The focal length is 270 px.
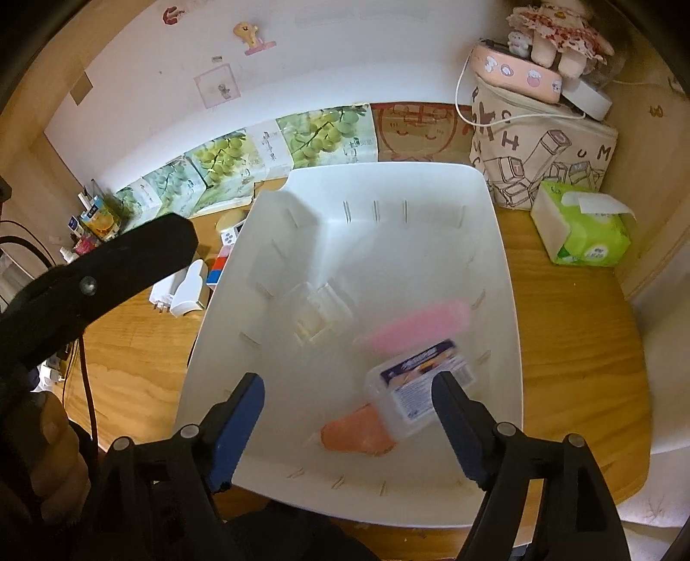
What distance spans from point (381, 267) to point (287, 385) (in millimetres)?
160

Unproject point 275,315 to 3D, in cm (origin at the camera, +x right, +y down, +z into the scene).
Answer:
(-8.1, 1.2, 28.4)

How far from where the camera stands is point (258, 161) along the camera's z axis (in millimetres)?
423

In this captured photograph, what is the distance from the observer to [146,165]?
392 mm

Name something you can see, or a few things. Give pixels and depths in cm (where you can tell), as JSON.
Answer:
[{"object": "clear labelled box", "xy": [423, 384]}, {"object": "bin", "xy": [388, 173], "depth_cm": 25.9}, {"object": "roller", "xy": [421, 326], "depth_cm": 25.2}]

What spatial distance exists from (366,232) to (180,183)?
0.45 m

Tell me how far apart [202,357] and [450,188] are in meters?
0.29

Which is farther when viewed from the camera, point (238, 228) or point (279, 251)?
point (238, 228)

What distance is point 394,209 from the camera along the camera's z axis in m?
0.30

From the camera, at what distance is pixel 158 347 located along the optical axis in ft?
0.99

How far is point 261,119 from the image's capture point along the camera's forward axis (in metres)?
0.34

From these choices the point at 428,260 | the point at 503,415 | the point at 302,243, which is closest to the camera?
the point at 503,415

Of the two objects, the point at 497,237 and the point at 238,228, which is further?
the point at 238,228

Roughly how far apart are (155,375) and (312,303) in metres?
0.24

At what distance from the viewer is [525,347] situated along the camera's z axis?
0.730 feet

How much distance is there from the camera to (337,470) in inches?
7.88

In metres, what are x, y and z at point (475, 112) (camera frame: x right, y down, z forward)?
(0.170, -0.259, 0.258)

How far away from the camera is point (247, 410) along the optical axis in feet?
0.31
